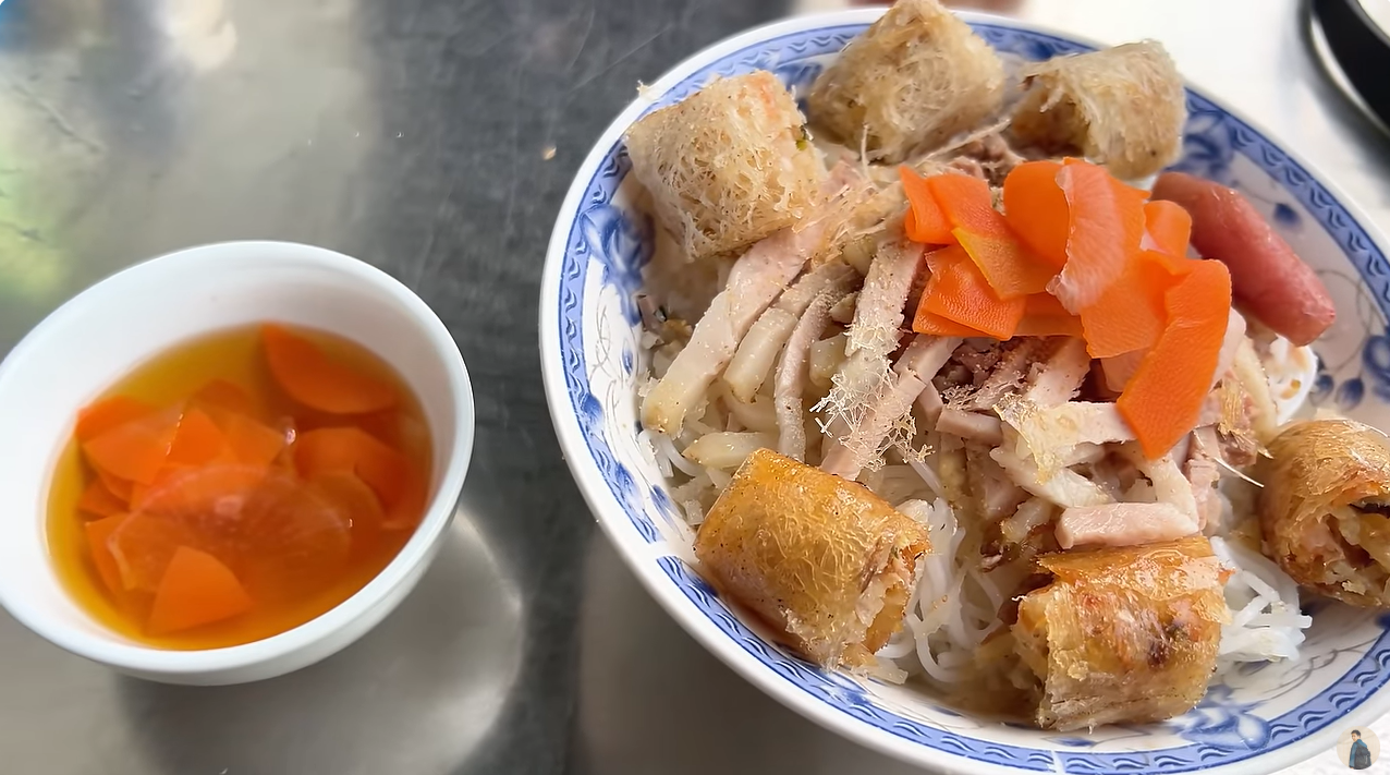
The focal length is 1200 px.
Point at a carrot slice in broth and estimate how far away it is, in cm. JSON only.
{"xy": [321, 376], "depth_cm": 25.0}
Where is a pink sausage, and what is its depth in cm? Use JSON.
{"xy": [1253, 257], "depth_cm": 27.3}
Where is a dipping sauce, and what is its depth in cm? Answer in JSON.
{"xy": [236, 486], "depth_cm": 23.7}
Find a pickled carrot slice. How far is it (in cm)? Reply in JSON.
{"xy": [1179, 361], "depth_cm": 24.4}
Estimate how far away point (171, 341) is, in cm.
24.5
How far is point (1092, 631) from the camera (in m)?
0.216
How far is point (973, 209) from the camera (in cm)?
25.5
